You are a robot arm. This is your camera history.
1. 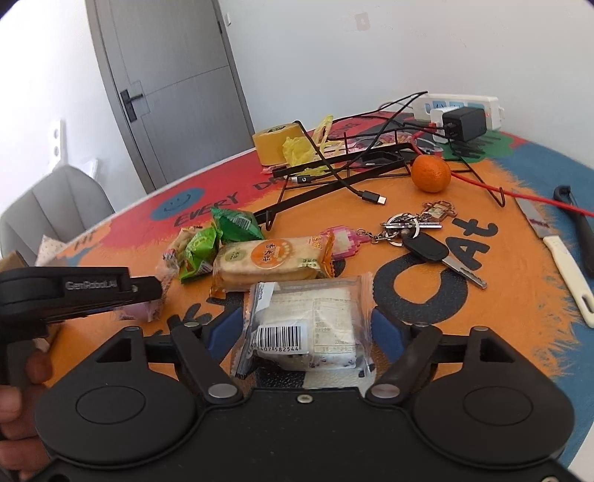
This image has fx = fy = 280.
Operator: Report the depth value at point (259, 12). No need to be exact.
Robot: approximately 0.96 m
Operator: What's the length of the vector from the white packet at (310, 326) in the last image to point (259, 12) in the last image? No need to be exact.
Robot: approximately 1.44 m
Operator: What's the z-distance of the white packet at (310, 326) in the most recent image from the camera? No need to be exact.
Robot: approximately 0.12 m
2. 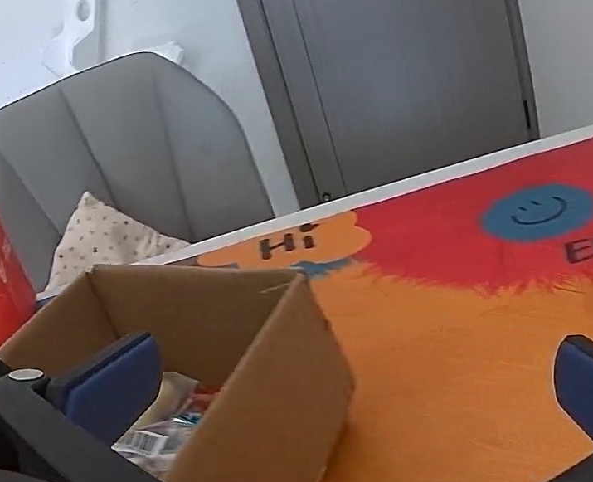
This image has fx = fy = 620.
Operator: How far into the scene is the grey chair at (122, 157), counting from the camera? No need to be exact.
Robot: approximately 1.02 m
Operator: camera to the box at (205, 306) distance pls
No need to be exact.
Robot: approximately 0.34 m
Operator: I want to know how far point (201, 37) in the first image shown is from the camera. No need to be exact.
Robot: approximately 1.39 m
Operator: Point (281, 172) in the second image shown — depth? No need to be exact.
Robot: approximately 2.10 m
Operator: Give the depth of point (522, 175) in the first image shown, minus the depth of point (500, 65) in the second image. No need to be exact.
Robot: -1.71 m
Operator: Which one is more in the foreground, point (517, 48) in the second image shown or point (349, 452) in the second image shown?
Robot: point (349, 452) in the second image shown
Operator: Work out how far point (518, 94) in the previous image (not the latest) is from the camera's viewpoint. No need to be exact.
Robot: approximately 0.34 m
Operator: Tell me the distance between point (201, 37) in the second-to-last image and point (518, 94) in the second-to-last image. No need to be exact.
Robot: approximately 1.89 m
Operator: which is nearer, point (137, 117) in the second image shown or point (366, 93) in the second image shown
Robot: point (137, 117) in the second image shown
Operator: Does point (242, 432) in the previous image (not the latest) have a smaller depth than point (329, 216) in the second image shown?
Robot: yes
